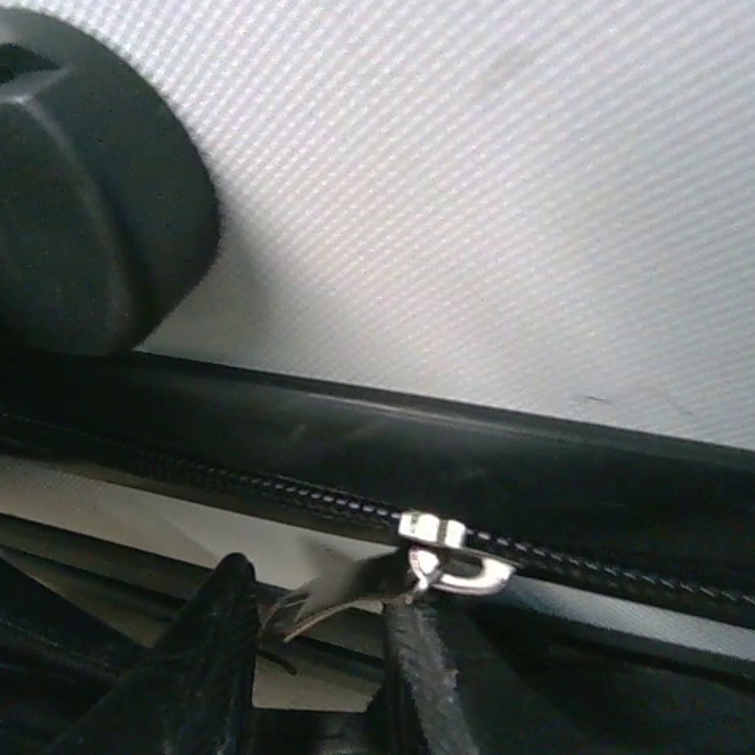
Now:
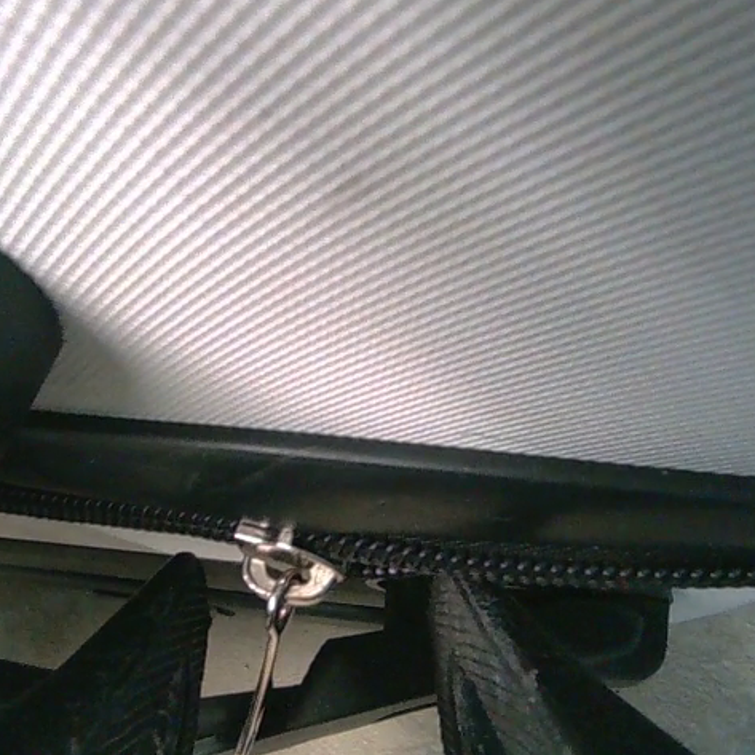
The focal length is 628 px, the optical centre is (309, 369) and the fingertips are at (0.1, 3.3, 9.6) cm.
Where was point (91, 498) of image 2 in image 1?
[190, 455]
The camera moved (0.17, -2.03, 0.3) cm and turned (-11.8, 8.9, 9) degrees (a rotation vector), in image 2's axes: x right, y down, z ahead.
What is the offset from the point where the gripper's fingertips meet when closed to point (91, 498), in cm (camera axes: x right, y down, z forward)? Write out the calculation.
Same point in image 1: (190, 455)
Lens distortion: small
Corrected for the turn = (190, 455) rotated by (11.8, -8.9, -9) degrees = (92, 352)
Parallax in y = 352 − 498 = -146 px
Pixels from centre = 352 − 369 = -17 px
Depth = (focal length × move down − pixels from centre × move ahead) ÷ parallax = (628 × (-2.03) − (-17) × 0.3) ÷ (-146) = (-1274.84 − (-5.1)) ÷ (-146) = -1269.74 ÷ (-146) = 8.7 cm
Right of the camera = (x − centre x) × depth ÷ focal length = (91 − 309) × 8.7 ÷ 628 = -3.0 cm
Down from the camera = (y − centre y) × depth ÷ focal length = (498 − 369) × 8.7 ÷ 628 = 1.8 cm
Offset = (right, down, depth) − fingertips = (-3.0, 1.8, 8.7) − (0.1, 3.3, 9.6) = (-3.1, -1.5, -0.9) cm
Would closing now pinch that exact spot? no
